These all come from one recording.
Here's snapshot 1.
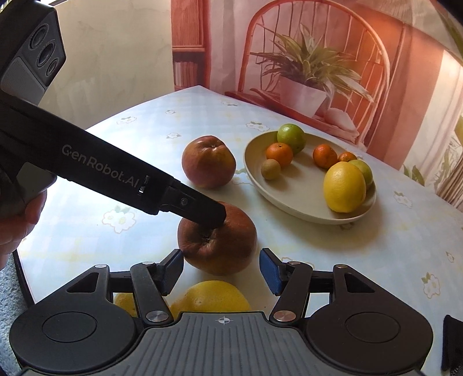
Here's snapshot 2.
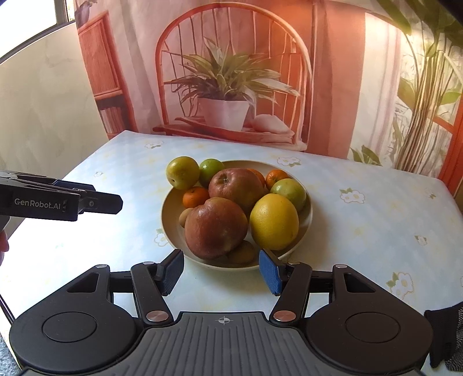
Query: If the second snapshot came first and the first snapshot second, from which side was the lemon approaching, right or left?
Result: left
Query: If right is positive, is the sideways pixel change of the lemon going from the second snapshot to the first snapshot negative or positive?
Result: positive
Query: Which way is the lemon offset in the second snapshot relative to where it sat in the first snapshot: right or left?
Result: left
